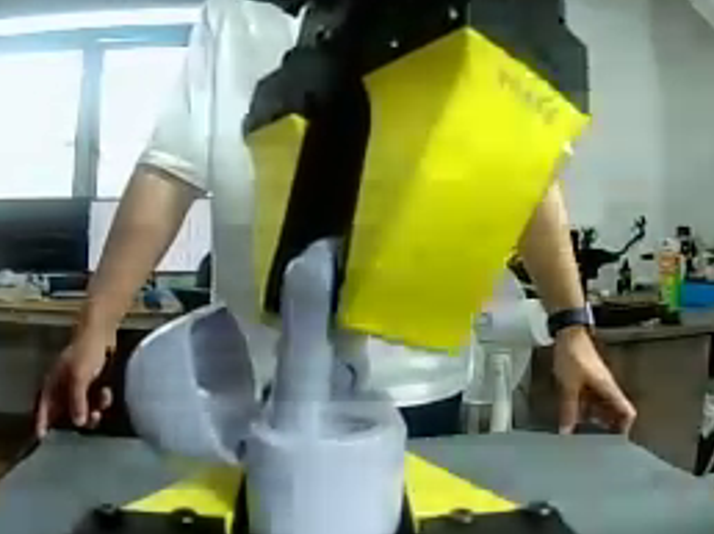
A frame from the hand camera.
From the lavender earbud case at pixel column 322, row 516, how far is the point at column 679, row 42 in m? Approximately 3.59 m
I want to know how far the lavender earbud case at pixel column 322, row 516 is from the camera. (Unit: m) Approximately 0.09 m
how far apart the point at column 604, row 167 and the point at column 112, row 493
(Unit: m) Approximately 2.88 m
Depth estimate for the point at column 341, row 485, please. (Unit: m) Approximately 0.09 m
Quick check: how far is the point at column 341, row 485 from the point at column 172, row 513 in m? Approximately 0.03 m
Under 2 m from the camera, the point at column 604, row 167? No
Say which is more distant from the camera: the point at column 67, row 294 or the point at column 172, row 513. The point at column 67, row 294
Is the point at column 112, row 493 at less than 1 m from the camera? Yes
